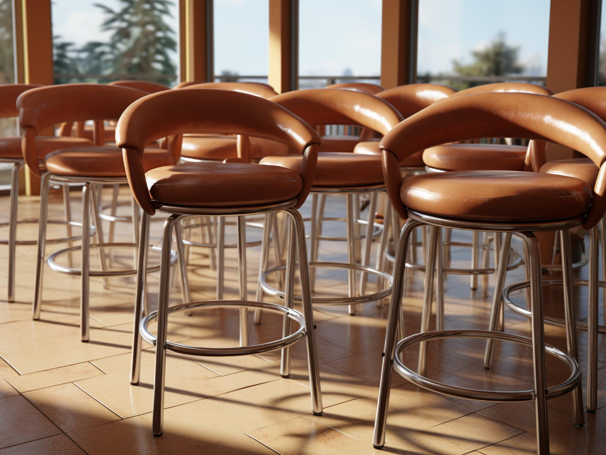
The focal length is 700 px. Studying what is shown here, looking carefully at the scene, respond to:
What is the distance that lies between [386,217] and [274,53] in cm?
385

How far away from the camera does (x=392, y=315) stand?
5.96 ft

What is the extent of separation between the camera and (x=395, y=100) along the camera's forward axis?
346 cm

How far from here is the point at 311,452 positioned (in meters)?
1.82

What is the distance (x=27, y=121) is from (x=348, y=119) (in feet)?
4.12

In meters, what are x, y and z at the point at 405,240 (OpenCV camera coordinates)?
(0.26, 0.03, 1.77)

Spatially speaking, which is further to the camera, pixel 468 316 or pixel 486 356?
pixel 468 316

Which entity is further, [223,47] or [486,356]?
[223,47]

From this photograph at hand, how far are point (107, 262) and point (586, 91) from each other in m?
2.67

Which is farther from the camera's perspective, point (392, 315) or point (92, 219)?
point (92, 219)

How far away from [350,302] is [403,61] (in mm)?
3289

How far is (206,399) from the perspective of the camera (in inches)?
84.6

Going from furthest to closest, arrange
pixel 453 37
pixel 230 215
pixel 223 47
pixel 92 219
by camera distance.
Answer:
pixel 223 47
pixel 453 37
pixel 92 219
pixel 230 215

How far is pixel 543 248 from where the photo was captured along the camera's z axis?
13.6 feet

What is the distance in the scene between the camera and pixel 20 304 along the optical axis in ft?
10.4

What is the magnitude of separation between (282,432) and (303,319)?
1.13 feet

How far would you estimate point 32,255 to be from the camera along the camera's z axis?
163 inches

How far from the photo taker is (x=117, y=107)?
2970 millimetres

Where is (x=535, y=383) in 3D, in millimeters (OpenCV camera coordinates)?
(549, 368, 1647)

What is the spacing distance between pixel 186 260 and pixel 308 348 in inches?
84.5

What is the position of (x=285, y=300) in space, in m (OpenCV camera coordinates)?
(-0.05, 0.23, 2.24)

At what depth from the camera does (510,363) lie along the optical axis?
248 cm

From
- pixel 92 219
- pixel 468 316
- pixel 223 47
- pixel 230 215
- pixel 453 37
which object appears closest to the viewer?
pixel 230 215
